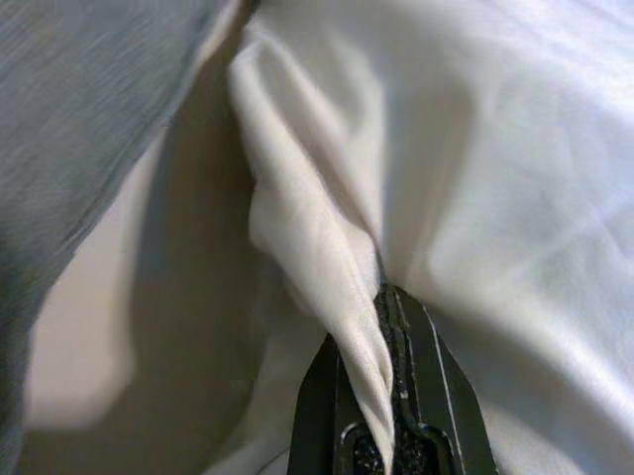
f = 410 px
the spot at pixel [298, 280] distance from lens (millimetres)	88
Euclidean distance the spot at pixel [346, 74] to the spot at pixel [570, 237] (millimetres)	73
3D distance between the spot at pixel [481, 209] and the spot at pixel [298, 280] (millimetres)	47
